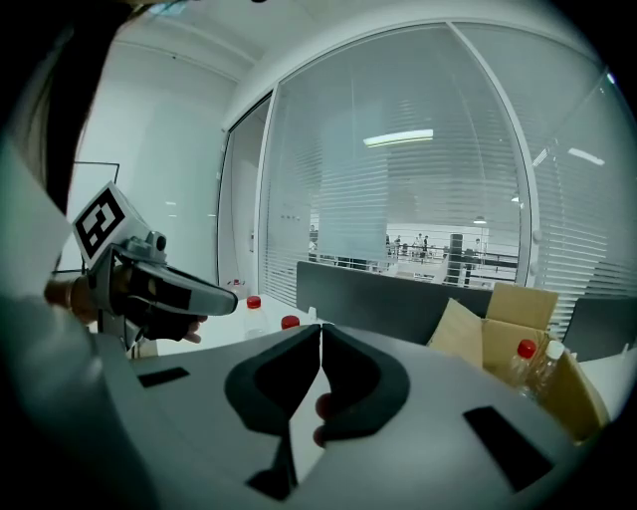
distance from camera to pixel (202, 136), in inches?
44.5 inches.
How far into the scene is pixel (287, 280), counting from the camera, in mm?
817 millimetres.
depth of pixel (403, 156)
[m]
0.460 metres.
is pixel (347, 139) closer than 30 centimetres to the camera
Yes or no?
No.
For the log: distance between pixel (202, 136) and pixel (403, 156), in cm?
190.5 centimetres.
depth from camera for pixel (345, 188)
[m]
0.612 metres.
